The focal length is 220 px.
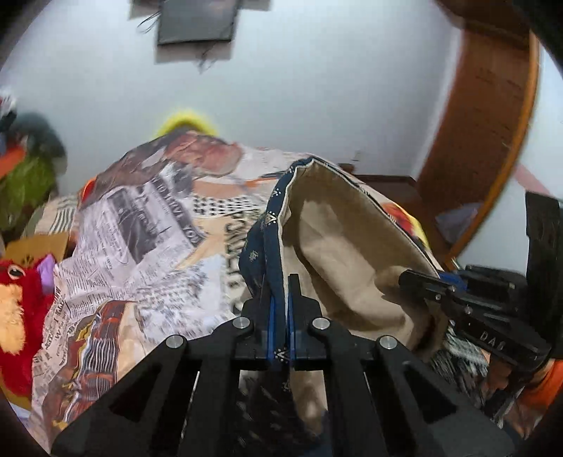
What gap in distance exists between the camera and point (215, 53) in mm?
817

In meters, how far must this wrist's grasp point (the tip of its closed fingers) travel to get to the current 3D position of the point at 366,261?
0.083

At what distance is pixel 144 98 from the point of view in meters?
0.833

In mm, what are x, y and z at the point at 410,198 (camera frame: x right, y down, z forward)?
(1199, -267, 1763)

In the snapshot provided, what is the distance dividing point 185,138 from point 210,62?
73.9 centimetres

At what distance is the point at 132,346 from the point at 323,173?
0.305 m

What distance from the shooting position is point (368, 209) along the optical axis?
16.3 centimetres

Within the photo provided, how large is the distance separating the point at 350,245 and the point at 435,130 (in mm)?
2188

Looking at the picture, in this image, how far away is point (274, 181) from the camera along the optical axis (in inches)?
19.40

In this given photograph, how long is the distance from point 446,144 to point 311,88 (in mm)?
1372

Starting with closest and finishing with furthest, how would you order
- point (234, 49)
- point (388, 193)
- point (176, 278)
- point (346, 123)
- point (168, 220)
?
point (176, 278) → point (168, 220) → point (234, 49) → point (346, 123) → point (388, 193)

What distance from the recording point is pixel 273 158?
0.544m

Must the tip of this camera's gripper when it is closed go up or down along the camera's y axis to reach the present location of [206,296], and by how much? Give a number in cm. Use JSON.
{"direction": "down", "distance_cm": 5.6}

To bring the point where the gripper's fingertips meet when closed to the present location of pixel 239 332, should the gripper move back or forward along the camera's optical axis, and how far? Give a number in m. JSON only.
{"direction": "back", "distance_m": 0.060}

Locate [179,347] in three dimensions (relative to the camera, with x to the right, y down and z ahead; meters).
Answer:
(-0.035, 0.042, 0.060)

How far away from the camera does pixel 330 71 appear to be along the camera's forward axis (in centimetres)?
107.0

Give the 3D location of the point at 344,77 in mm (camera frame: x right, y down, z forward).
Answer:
(401, -970, 1117)

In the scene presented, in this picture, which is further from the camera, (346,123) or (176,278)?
(346,123)

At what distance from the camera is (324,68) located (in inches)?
41.21

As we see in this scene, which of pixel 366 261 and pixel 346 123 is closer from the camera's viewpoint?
pixel 366 261

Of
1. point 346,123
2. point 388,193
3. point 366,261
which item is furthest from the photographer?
point 388,193

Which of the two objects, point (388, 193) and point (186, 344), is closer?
point (186, 344)

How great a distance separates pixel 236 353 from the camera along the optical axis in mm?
64

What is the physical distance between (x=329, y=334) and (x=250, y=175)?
1.503 ft

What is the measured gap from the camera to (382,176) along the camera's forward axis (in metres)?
1.863

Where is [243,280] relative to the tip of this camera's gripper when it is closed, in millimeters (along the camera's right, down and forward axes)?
(-51, 35, 142)

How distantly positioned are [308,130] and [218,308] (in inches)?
52.86
